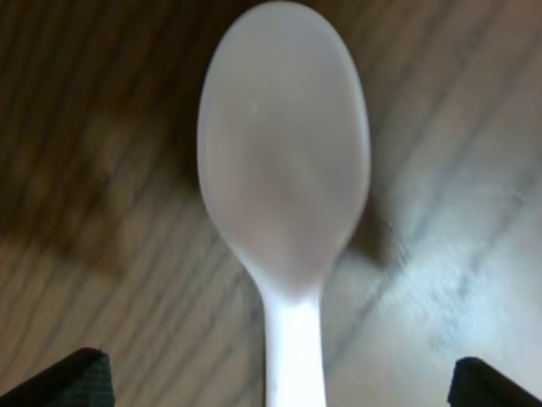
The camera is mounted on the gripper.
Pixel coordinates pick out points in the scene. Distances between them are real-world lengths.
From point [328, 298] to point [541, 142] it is 57 millimetres.
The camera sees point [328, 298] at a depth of 115 millimetres.
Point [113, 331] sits 118 millimetres from the camera.
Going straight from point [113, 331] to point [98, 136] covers 48 millimetres.
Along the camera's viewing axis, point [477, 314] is 118 millimetres out.
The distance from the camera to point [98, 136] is 99 millimetres.
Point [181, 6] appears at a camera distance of 90 millimetres.
